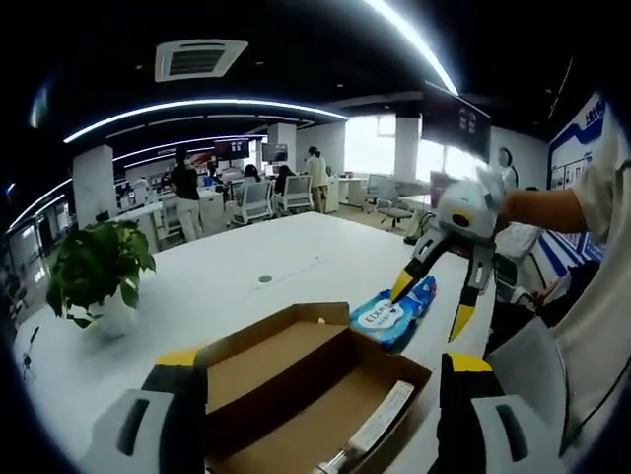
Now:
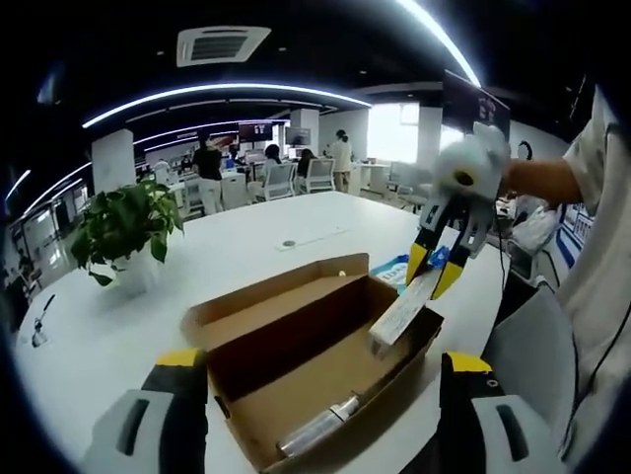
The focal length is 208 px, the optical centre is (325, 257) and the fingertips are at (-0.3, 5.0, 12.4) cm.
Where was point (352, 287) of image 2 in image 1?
[332, 342]
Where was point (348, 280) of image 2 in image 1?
[329, 335]
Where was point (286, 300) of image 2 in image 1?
[263, 355]
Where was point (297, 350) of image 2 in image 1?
[280, 408]
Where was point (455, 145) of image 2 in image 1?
[452, 190]
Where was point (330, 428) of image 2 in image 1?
out of view
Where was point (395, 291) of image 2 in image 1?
[379, 345]
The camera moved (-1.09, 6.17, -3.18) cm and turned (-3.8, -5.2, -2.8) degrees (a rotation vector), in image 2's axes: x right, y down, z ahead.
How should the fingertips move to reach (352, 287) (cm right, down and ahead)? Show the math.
Match in image 1: (332, 342)
Lens distortion: too large to triangulate
Depth by eye ≈ 33.5 cm
Right of the camera = (x - centre x) × depth / focal length = (352 - 325) × 33.5 / 208 = 4.3 cm
Down from the camera = (y - centre y) × depth / focal length = (287 - 257) × 33.5 / 208 = 4.8 cm
From the fingertips = (right, down, depth) - fingertips = (4.3, 4.8, 33.5) - (-0.3, 5.0, 12.4) = (4.6, -0.2, 21.1) cm
Between the fingers? no
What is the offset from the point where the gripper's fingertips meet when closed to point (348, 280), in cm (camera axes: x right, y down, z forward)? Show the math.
Match in image 1: (329, 335)
Lens distortion: too large to triangulate
Depth by eye ≈ 34.0 cm
Right of the camera = (x - centre x) × depth / focal length = (348 - 325) × 34.0 / 208 = 3.8 cm
Down from the camera = (y - centre y) × depth / focal length = (280 - 257) × 34.0 / 208 = 3.8 cm
From the fingertips = (right, down, depth) - fingertips = (3.8, 3.8, 34.0) - (-0.3, 5.0, 12.4) = (4.1, -1.2, 21.6) cm
Between the fingers? no
